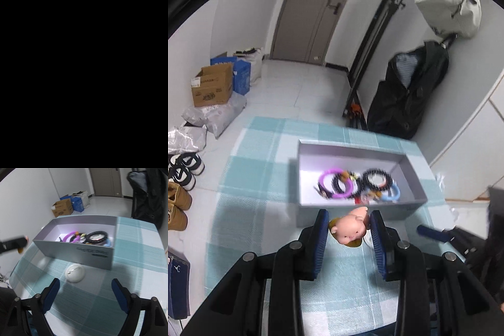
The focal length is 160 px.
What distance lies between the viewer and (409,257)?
0.203 ft

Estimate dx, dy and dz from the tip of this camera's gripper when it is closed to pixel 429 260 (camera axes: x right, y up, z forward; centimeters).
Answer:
(3.8, -0.6, -6.6)

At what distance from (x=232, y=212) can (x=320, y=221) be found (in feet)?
0.494

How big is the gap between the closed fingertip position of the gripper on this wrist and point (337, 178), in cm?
12.9

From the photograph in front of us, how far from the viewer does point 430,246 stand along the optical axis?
0.713 feet

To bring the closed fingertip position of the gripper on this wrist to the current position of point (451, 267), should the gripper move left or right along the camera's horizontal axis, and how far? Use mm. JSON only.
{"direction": "right", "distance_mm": 44}

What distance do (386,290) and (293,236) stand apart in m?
0.146

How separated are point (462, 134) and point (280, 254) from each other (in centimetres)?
54.6

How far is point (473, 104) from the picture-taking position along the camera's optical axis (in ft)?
1.012

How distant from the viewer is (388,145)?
0.375m

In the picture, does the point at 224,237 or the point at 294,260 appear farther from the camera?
the point at 224,237

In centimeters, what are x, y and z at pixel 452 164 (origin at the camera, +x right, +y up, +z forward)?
(44.8, 2.2, 49.4)

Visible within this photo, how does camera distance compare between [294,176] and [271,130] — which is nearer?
[294,176]

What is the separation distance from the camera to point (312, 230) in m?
0.091

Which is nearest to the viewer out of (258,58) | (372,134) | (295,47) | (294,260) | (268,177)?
(294,260)

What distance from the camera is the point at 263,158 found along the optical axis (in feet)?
0.810

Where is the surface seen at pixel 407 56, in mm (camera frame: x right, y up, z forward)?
(219, 366, 382)

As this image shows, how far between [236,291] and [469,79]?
2.050 feet

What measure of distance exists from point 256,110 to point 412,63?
100.7cm

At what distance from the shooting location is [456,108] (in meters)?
0.376

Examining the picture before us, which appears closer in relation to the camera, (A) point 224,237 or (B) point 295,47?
(A) point 224,237

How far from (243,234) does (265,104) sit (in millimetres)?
1150

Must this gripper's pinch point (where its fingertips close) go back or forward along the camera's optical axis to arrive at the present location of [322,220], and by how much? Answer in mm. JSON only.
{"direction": "back", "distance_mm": 25}

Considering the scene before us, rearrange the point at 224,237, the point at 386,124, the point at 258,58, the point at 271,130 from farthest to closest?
the point at 258,58 > the point at 386,124 > the point at 271,130 > the point at 224,237

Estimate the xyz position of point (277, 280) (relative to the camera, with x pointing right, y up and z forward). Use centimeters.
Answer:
(-2.6, -4.7, 5.1)

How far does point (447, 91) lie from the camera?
41.0 centimetres

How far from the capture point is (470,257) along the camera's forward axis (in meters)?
0.116
